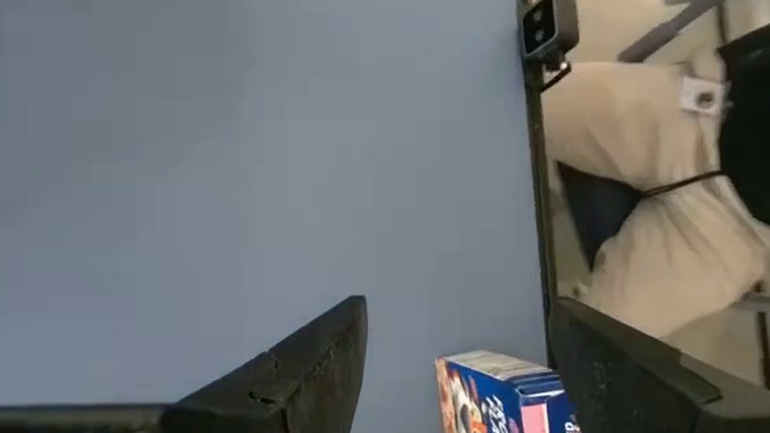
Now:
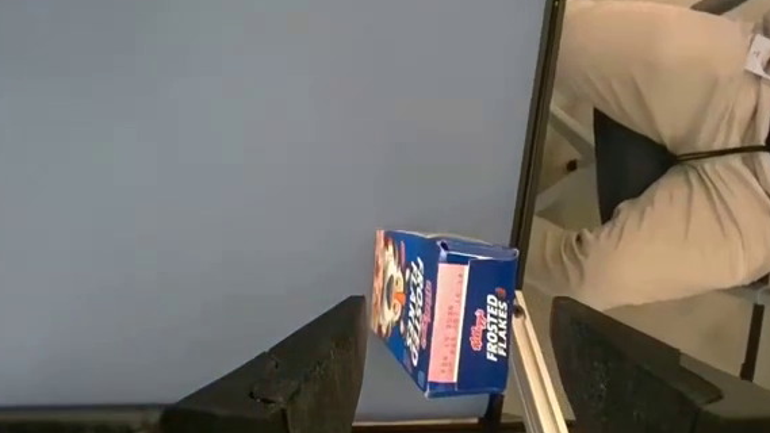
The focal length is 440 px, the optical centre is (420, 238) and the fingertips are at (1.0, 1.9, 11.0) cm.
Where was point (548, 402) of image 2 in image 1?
out of view
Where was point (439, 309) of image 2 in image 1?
out of view
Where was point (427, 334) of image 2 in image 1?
out of view
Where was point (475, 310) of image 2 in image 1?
out of view
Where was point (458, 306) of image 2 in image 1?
out of view
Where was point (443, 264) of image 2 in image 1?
[524, 407]
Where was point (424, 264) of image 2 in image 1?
[502, 403]
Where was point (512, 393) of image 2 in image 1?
out of view
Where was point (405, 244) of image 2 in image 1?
[474, 380]
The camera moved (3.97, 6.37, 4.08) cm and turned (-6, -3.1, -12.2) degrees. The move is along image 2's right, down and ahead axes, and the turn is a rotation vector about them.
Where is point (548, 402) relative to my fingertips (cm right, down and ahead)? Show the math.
In image 1: out of view, so can't triangulate
Depth: about 28.1 cm
Right of the camera = (x - centre x) * depth / focal length = (548 - 420) * 28.1 / 440 = 8.2 cm
Down from the camera = (y - centre y) * depth / focal length = (402 - 238) * 28.1 / 440 = 10.5 cm
Offset = (right, down, depth) - fingertips = (8.2, 10.5, 28.1) - (1.0, 1.9, 11.0) = (7.2, 8.6, 17.1) cm
Is that point where the fingertips would close? no
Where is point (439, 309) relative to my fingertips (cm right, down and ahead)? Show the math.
In image 1: out of view, so can't triangulate
Depth: about 19.4 cm
Right of the camera = (x - centre x) * depth / focal length = (439 - 420) * 19.4 / 440 = 0.8 cm
Down from the camera = (y - centre y) * depth / focal length = (309 - 238) * 19.4 / 440 = 3.1 cm
Offset = (right, down, depth) - fingertips = (0.8, 3.1, 19.4) - (1.0, 1.9, 11.0) = (-0.2, 1.2, 8.4) cm
Is that point where the fingertips would close? no
